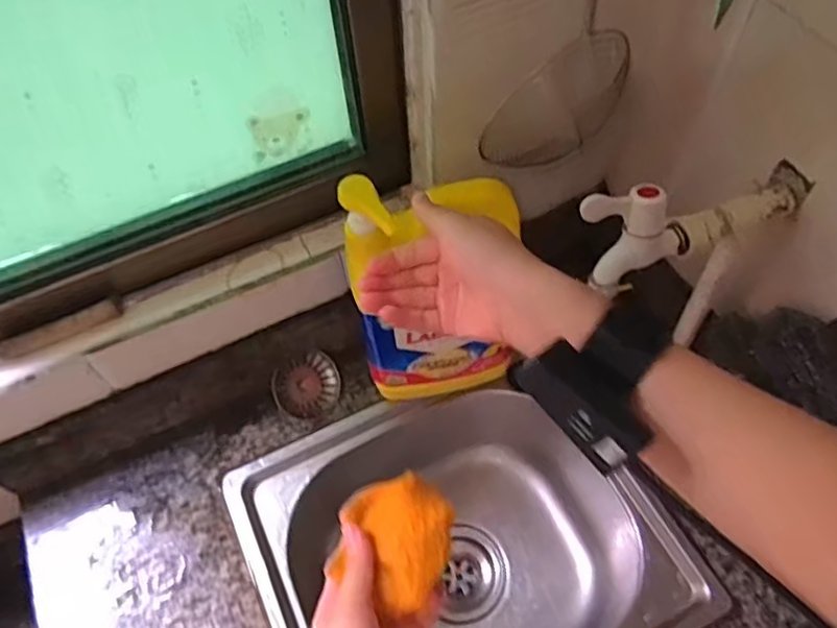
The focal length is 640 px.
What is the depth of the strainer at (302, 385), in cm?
69.7
